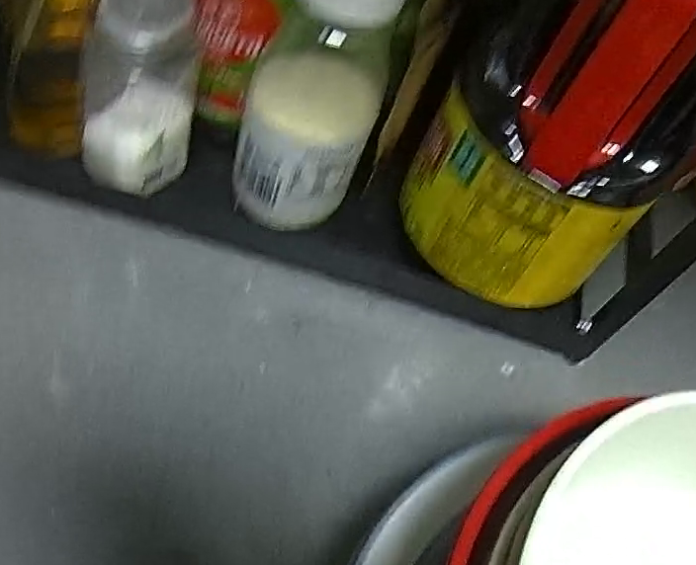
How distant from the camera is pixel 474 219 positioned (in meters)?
0.283

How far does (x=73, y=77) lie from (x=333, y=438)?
185 mm

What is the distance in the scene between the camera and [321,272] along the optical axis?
1.079ft

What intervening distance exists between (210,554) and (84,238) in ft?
0.481

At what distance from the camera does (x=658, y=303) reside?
37.3cm

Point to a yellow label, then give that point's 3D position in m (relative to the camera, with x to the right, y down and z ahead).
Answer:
[512,220], at (0.060, -0.024, 0.271)

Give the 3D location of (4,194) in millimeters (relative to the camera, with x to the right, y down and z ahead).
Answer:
(-158, -46, 313)

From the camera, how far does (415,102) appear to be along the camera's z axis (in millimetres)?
311

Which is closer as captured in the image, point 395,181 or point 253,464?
point 253,464

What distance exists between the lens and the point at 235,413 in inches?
11.34

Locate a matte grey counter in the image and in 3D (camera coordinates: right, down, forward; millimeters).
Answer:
[68, 397], at (-111, 41, 275)

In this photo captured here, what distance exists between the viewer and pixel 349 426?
0.970 feet

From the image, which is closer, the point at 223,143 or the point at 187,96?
the point at 187,96

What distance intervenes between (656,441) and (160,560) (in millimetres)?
178

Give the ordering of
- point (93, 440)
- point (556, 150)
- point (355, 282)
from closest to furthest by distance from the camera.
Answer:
point (556, 150) < point (93, 440) < point (355, 282)

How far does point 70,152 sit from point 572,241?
0.218m

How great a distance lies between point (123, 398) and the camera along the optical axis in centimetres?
28.0

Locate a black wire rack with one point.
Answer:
(668, 261)

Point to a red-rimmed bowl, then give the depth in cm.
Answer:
(473,544), 17.6 cm

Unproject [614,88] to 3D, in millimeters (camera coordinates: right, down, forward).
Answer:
(80, -63, 215)

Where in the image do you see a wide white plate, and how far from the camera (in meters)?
(376, 555), 0.235 meters

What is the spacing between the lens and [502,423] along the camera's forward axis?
31.2cm
